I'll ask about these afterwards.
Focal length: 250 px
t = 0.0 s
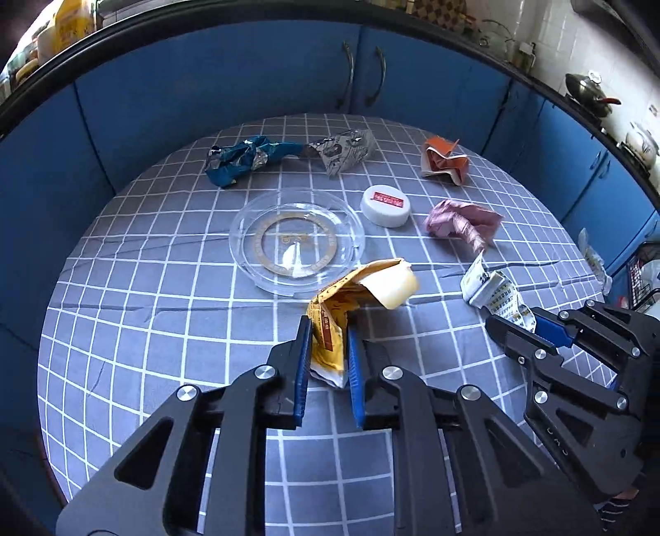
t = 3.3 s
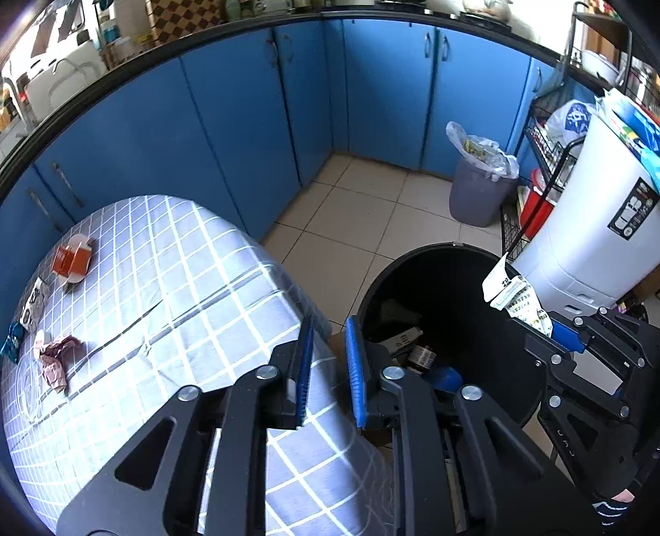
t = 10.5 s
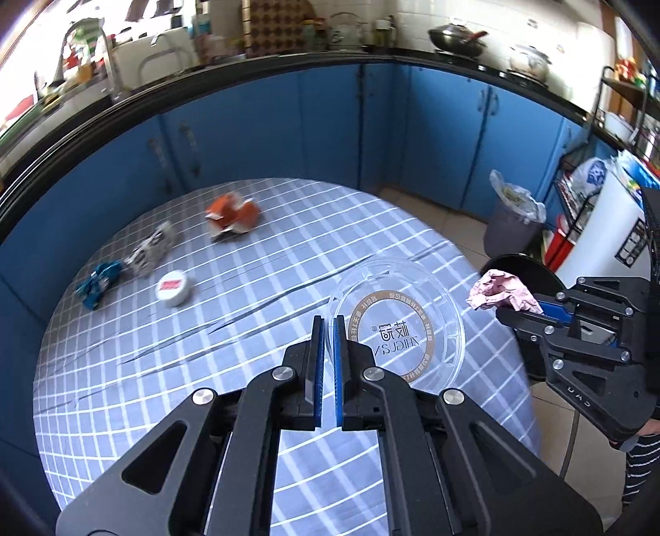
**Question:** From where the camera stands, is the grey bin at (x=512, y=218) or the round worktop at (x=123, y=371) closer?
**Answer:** round worktop

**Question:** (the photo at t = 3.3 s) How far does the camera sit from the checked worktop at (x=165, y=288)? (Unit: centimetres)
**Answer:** 17.3

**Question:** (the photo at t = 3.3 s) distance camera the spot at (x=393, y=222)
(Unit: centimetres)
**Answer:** 100.1

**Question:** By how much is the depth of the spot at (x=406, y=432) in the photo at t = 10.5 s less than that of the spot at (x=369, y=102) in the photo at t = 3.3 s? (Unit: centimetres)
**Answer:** 89.7

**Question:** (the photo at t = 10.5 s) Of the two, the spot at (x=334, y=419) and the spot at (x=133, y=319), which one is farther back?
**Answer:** spot at (x=133, y=319)

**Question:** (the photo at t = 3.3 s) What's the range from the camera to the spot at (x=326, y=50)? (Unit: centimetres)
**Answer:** 79.6

